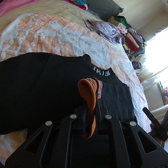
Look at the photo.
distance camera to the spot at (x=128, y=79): 44.7 centimeters.
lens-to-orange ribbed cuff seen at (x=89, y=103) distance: 9.8 centimeters.
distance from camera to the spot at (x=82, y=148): 12.2 centimeters.
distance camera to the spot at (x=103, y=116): 7.6 centimeters.
